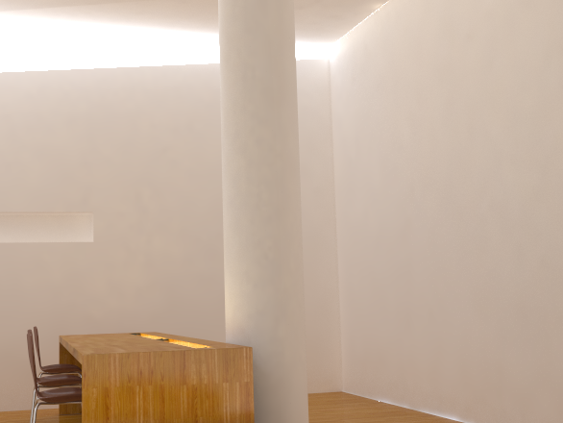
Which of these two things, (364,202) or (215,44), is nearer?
(364,202)

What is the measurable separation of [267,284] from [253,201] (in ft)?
1.43

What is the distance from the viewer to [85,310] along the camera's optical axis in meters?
7.26

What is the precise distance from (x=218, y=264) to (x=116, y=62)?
6.77 feet

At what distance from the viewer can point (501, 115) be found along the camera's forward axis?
5.18 m

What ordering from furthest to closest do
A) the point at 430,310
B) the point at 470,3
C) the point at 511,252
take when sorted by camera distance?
the point at 430,310 > the point at 470,3 > the point at 511,252

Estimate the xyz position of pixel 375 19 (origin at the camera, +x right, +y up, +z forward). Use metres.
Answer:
(0.78, 1.60, 7.07)

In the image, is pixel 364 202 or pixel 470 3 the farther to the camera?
pixel 364 202

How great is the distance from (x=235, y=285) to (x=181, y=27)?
142 inches

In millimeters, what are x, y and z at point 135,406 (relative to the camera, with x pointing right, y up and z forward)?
(-635, -848, 3734)

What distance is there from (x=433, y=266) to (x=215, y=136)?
103 inches

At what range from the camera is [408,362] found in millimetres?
6477

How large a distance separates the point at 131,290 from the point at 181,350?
3.67m

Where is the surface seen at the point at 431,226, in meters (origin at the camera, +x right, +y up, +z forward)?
(1.07, -0.10, 6.09)

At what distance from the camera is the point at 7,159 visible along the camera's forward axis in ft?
23.7

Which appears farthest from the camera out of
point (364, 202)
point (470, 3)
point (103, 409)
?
point (364, 202)

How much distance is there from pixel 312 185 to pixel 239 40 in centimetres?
351

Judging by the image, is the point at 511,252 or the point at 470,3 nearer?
the point at 511,252

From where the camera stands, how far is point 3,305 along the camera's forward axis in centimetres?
708

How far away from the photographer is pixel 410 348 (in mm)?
6442

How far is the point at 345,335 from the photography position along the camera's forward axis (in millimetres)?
7765

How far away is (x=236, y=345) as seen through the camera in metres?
4.10

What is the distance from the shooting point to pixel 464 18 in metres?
5.62
